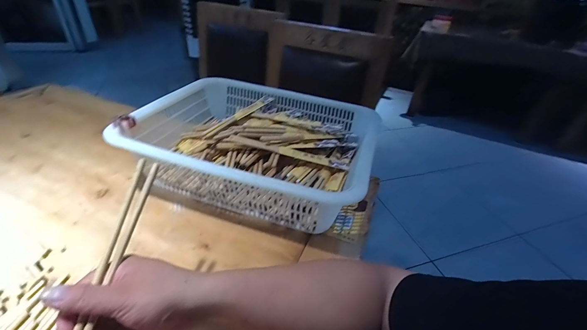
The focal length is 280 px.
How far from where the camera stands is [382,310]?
0.309 meters

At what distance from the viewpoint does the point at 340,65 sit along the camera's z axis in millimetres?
1012

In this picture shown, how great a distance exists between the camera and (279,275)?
1.007 ft

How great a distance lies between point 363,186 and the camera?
0.402 metres

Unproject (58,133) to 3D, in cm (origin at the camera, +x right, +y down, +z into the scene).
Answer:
(-57.7, -7.7, 69.1)

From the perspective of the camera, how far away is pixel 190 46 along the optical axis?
7.928 ft

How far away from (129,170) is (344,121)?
1.591 feet

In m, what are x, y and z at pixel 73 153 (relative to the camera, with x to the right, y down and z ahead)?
(-0.486, -0.025, 0.621)

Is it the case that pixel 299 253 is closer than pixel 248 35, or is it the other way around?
pixel 299 253

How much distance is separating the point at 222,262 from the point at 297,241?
12.5cm

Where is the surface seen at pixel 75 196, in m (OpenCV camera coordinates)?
(-0.401, 0.058, 0.519)

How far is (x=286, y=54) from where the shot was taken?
1.079m

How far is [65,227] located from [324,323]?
1.454 ft

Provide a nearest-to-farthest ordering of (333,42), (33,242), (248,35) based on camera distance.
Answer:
(33,242), (333,42), (248,35)

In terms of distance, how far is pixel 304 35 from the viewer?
1.006 m

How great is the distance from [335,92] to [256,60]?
0.489 m

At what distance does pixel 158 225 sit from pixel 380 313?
369mm

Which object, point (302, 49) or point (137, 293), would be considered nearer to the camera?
point (137, 293)

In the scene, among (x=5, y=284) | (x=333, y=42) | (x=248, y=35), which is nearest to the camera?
(x=5, y=284)

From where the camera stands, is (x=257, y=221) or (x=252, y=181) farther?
(x=257, y=221)

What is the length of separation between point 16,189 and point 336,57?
36.19 inches

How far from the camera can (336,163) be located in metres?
0.566

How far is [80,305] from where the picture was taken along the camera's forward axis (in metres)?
0.234
